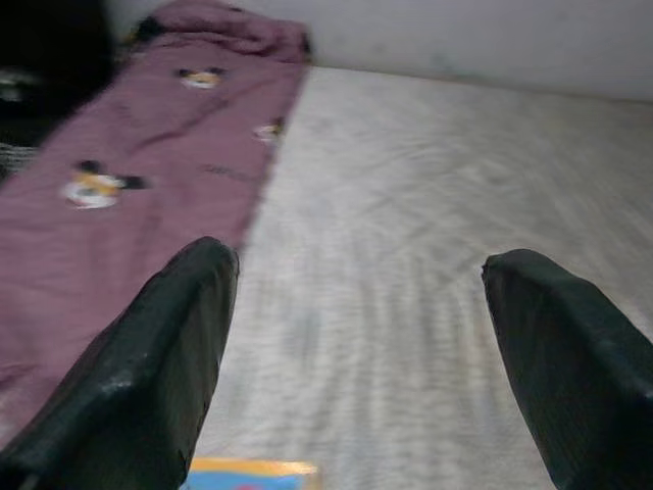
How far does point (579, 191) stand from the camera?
0.85 m

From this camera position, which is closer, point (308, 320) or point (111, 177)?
point (308, 320)

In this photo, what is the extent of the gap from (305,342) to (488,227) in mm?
406

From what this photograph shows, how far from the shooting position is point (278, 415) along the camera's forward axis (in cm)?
44.5

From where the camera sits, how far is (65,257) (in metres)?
0.56

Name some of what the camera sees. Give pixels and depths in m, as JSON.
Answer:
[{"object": "book", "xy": [251, 468], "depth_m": 0.397}]

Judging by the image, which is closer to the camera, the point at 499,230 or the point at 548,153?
the point at 499,230

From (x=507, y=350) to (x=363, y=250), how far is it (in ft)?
1.84

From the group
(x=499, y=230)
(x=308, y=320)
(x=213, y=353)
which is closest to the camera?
(x=213, y=353)

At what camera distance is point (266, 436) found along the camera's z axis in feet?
1.41

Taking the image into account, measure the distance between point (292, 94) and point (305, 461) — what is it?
0.84 m

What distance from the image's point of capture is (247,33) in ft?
3.69

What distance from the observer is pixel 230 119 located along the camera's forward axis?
2.879ft

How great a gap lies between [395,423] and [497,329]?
0.40 m

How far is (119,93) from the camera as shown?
0.91 metres

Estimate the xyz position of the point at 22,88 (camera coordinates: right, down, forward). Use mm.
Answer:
(-712, -357, 980)

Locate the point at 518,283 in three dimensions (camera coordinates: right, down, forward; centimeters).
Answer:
(4.0, 0.9, 8.5)

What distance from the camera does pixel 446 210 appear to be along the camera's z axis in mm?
754
